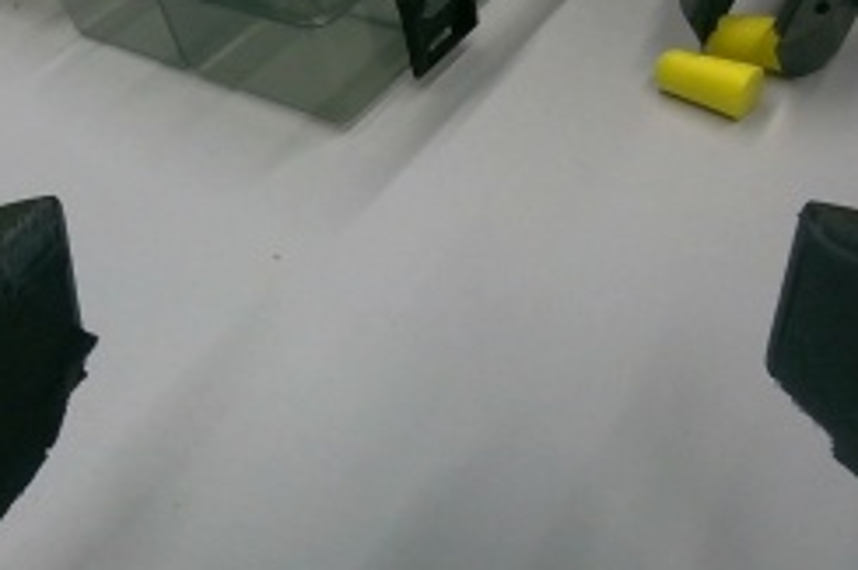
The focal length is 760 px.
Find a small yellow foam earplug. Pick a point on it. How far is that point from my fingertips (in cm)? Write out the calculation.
Where the fingertips would meet: pixel (443, 306), depth ≈ 11.2 cm
Small yellow foam earplug: pixel (716, 82), depth ≈ 17.9 cm
Forward = object depth − fingertip depth = 17.9 − 11.2 = 6.7 cm
Right of the fingertips ≈ 7.1 cm
Down from the fingertips ≈ -4.9 cm
Straight-line distance = √(forward² + right² + down²) = √(6.7² + 7.1² + (-4.9)²) = 10.9 cm
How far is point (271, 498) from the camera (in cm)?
13.7
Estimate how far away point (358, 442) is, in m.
0.142
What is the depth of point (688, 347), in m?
0.144
